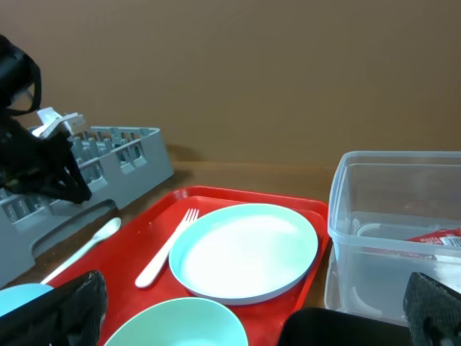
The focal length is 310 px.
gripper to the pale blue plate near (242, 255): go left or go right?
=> left
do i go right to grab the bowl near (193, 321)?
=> no
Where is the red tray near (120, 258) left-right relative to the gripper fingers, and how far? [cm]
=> left: 18.5 centimeters
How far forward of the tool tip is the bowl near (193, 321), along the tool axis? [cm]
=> 12.4 centimeters
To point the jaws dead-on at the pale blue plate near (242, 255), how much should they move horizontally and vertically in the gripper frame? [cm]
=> left: 1.8 centimeters / down: 18.8 centimeters
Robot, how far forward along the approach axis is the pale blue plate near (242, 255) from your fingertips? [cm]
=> 24.3 centimeters
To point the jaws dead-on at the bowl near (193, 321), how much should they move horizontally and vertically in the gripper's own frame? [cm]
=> left: 5.6 centimeters / down: 16.5 centimeters
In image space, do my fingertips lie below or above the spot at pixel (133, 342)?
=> above
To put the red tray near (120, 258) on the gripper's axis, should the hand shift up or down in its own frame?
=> down
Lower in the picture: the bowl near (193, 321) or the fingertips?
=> the bowl near (193, 321)
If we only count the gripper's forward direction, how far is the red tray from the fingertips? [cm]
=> 26.2 centimeters
